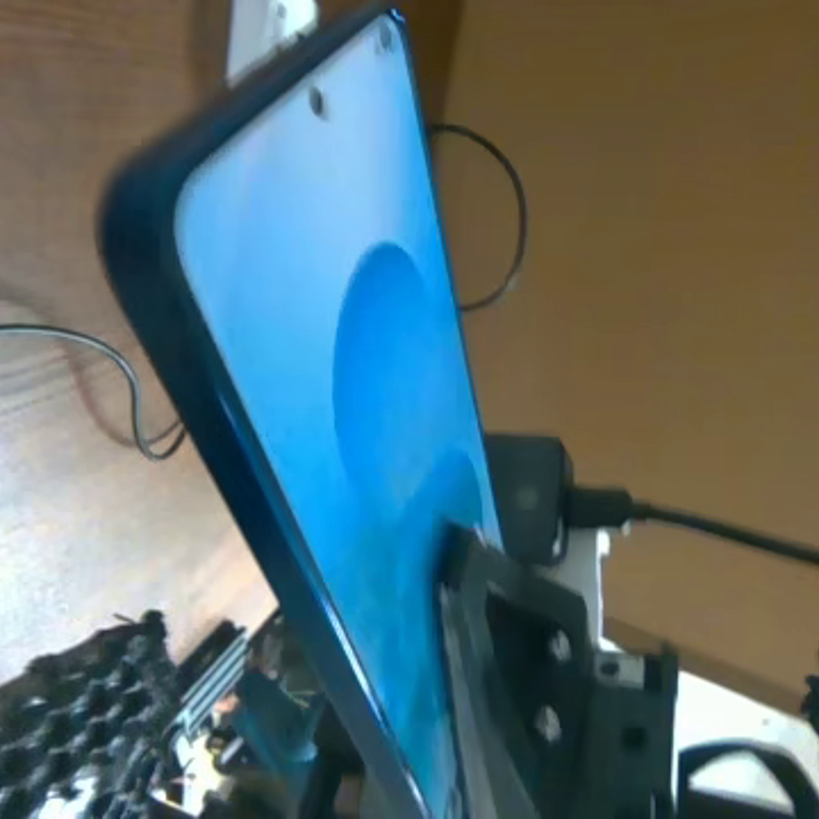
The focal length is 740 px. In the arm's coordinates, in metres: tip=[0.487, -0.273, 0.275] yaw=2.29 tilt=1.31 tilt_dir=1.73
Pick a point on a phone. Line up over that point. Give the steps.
Phone: at (269, 217)
Where the gripper would land: (334, 618)
Gap right in the image ≈ 0.029 m (measured in the arm's xy plane; from this camera angle, the point appears left of the landing spot)
Gap up in the image ≈ 0.042 m
Image right, in the arm's axes = (cos(yaw), sin(yaw)) = (cos(2.29), sin(2.29)) = (-0.659, 0.752)
Image up, in the arm's axes = (-sin(yaw), cos(yaw)) = (-0.752, -0.659)
Move = gap right × image right + gap up × image up = 0.029 × (-0.659, 0.752) + 0.042 × (-0.752, -0.659) = (-0.051, -0.006) m
New position = tip + move = (0.487, -0.273) + (-0.051, -0.006) = (0.436, -0.279) m
Distance to move = √((-0.051)² + (-0.006)²) = 0.051 m
Lined up before moving (within 0.02 m)? 0.051 ≥ 0.02, so no
